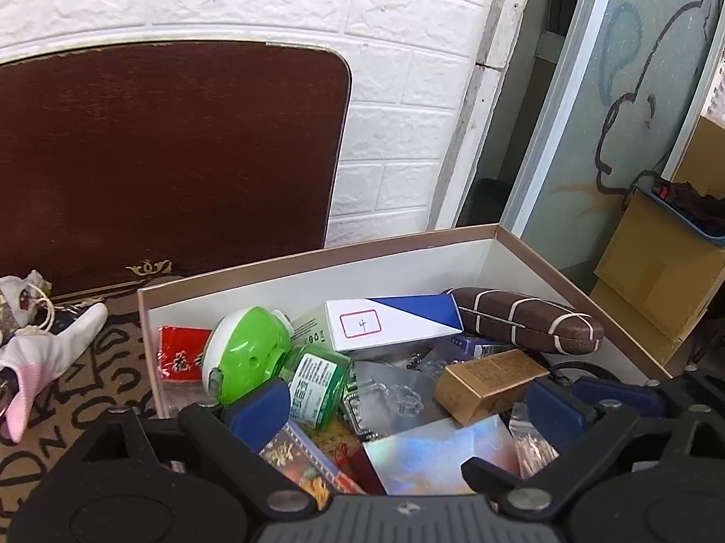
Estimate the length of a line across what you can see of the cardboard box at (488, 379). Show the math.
True size ≈ 3.6 cm
Endpoints: (480, 358), (501, 412)
Apparent size = √((501 − 480)² + (412 − 358)²) = 58 px
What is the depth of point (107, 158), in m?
0.26
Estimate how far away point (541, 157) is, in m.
0.63
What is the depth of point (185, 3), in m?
0.25
